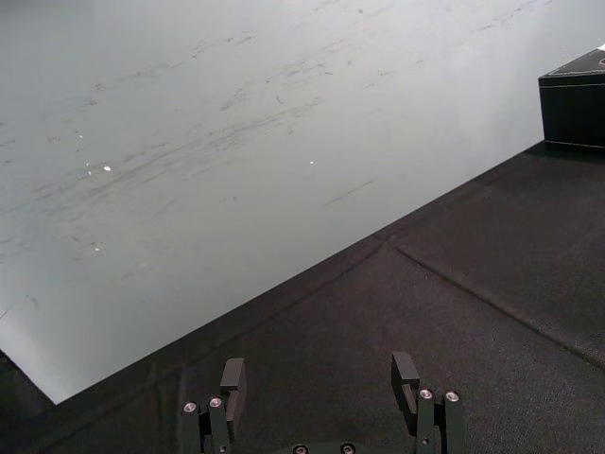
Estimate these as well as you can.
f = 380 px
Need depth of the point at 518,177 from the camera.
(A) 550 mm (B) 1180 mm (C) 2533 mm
A
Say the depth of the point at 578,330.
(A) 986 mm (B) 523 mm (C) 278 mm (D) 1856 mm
C
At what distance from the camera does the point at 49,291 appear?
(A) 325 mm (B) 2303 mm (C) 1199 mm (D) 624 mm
D
